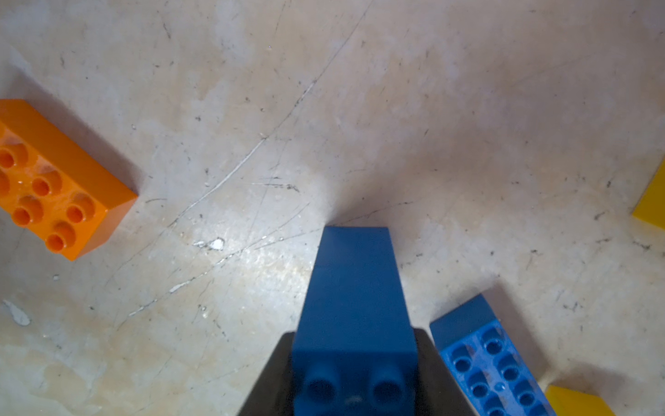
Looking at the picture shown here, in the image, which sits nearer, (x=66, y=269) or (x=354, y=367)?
(x=354, y=367)

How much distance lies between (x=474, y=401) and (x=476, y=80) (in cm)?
14.1

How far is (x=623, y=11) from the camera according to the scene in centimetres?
11.7

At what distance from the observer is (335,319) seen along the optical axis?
89 millimetres

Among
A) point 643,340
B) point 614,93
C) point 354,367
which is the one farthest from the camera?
point 643,340

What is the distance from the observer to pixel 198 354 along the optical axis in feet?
0.598

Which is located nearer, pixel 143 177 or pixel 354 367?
pixel 354 367

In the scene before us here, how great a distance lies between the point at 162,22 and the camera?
13.3 centimetres

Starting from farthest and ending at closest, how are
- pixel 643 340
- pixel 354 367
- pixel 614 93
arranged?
pixel 643 340 > pixel 614 93 > pixel 354 367

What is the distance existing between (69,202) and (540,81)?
209 mm

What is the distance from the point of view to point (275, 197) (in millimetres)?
152

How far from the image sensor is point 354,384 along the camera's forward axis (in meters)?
0.079

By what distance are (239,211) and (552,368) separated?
18.5 cm

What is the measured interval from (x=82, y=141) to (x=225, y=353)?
12.4 cm

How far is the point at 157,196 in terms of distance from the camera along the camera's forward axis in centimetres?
15.7

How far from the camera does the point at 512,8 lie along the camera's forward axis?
12.0cm

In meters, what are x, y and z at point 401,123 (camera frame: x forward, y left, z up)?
(0.137, -0.032, 0.036)

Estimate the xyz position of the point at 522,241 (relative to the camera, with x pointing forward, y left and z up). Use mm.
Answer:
(149, -95, -15)

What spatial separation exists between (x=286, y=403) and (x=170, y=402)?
15.5cm

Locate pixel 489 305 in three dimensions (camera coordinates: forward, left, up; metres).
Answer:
(0.160, -0.082, -0.047)

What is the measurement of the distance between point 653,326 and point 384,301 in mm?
168

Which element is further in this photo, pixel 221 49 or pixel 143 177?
pixel 143 177

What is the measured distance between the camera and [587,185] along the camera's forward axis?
0.139 meters
